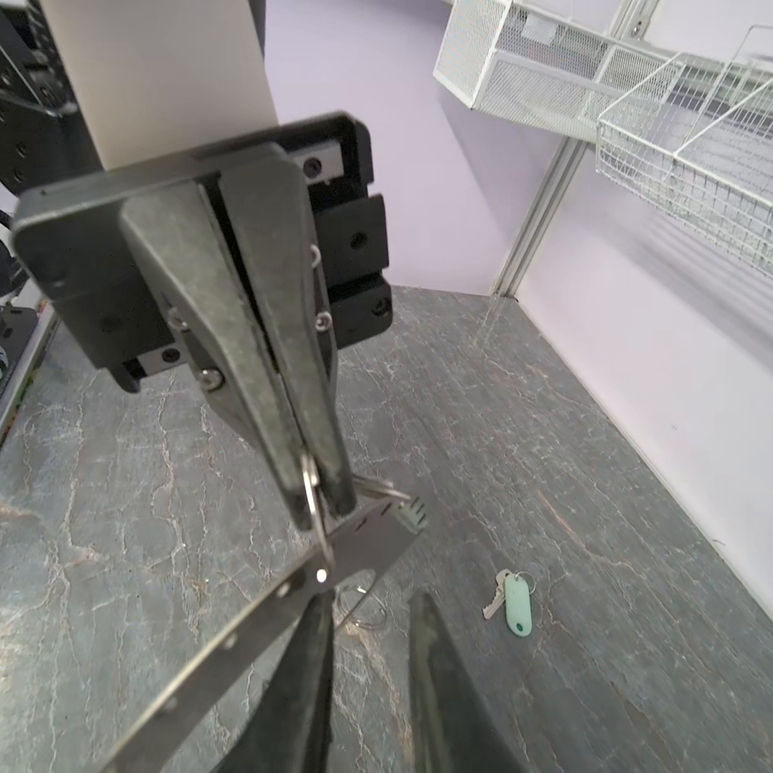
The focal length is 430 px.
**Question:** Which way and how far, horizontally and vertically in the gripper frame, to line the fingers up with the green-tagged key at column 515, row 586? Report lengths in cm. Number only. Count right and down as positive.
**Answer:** [+13.2, +24.4]

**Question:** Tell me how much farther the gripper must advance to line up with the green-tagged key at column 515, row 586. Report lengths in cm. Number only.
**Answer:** 20.9

